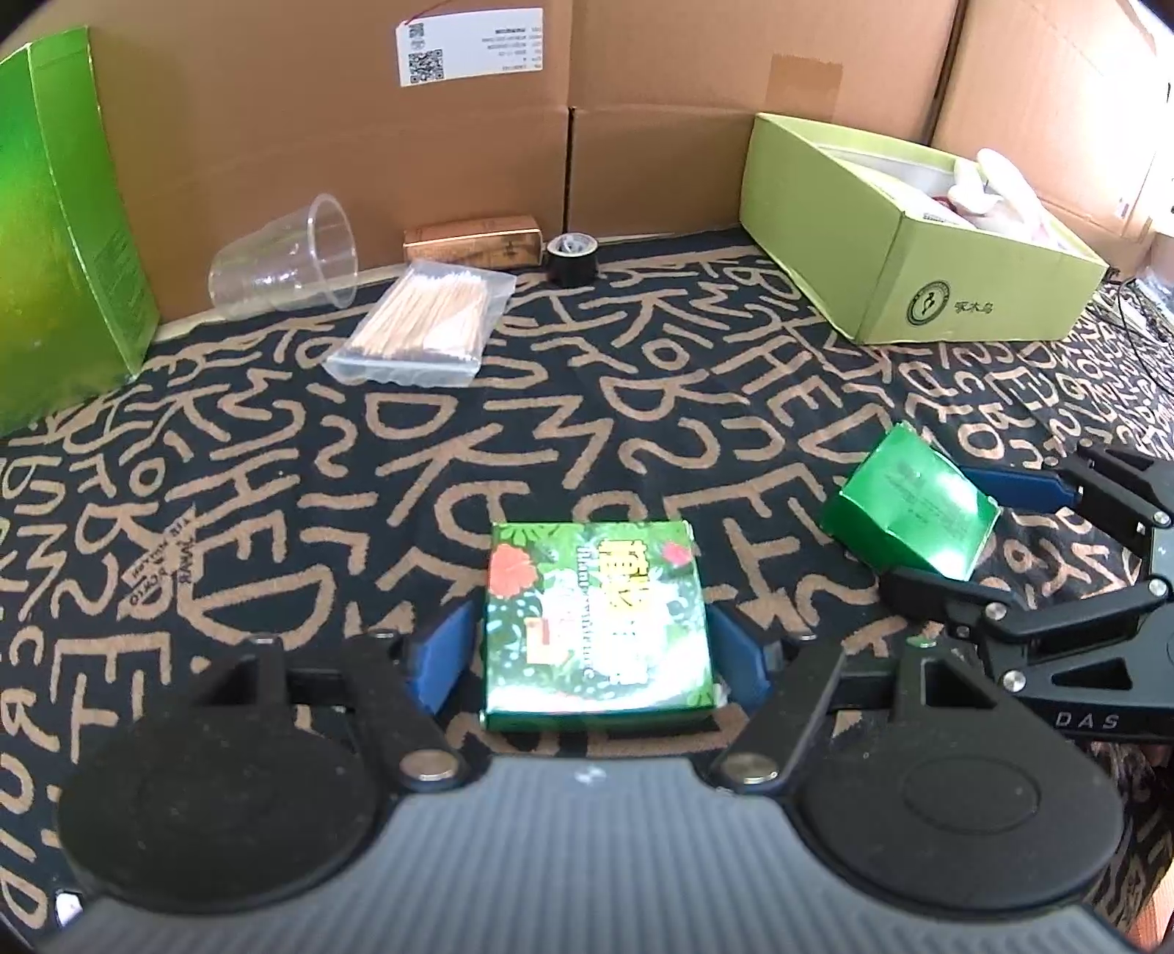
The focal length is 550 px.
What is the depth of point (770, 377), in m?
0.256
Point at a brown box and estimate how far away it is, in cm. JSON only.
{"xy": [474, 239], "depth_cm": 29.5}
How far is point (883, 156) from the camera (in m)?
0.339
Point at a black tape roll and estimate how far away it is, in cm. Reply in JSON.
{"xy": [574, 261], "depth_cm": 29.0}
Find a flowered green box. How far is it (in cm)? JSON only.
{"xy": [599, 624], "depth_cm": 13.9}
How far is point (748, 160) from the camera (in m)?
0.335
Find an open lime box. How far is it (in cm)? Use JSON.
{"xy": [918, 243], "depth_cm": 22.6}
